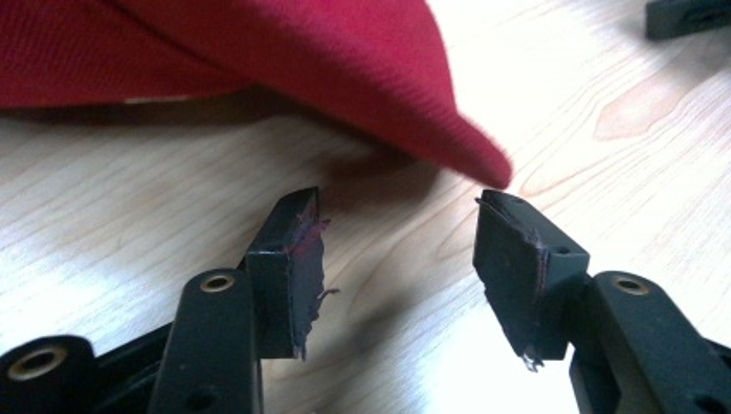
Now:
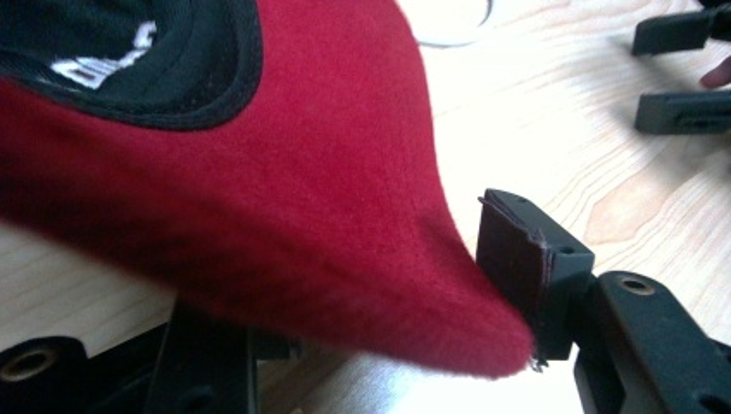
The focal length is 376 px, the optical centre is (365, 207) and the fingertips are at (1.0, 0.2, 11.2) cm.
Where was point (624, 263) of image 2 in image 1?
[636, 154]
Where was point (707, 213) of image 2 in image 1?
[729, 106]
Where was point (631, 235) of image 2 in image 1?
[644, 130]
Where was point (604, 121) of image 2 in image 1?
[612, 36]
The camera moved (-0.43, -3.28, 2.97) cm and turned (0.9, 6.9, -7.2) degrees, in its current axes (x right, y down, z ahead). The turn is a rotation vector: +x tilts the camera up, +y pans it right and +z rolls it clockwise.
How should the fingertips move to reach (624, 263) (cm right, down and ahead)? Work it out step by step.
In image 1: (636, 154)
Lens distortion: small
Corrected for the turn = (636, 154) rotated by (-0.9, -6.9, 7.2) degrees = (576, 193)
Parallax in y = 193 − 263 = -70 px
Pixels from centre = 193 − 207 = -14 px
Depth = (focal length × move down − pixels from centre × move ahead) / parallax = (376 × (-3.28) − (-14) × 2.97) / (-70) = (-1233.28 − (-41.58)) / (-70) = -1191.7 / (-70) = 17.0 cm
Right of the camera ≈ 11.9 cm
Down from the camera ≈ 2.5 cm
From the fingertips = (right, down, depth) − fingertips = (11.9, 2.5, 17.0) − (1.0, 0.2, 11.2) = (10.9, 2.3, 5.8) cm
If I closed now, would that point be between the fingertips? no
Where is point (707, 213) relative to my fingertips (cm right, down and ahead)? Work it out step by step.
In image 1: (729, 106)
Lens distortion: small
Corrected for the turn = (729, 106) rotated by (-0.9, -6.9, 7.2) degrees = (657, 161)
Parallax in y = 161 − 213 = -52 px
Pixels from centre = 161 − 207 = -46 px
Depth = (focal length × move down − pixels from centre × move ahead) / parallax = (376 × (-3.28) − (-46) × 2.97) / (-52) = (-1233.28 − (-136.62)) / (-52) = -1096.66 / (-52) = 21.1 cm
Right of the camera ≈ 19.4 cm
Down from the camera ≈ 0.3 cm
From the fingertips = (right, down, depth) − fingertips = (19.4, 0.3, 21.1) − (1.0, 0.2, 11.2) = (18.4, 0.1, 9.9) cm
If I closed now, would that point be between the fingertips? no
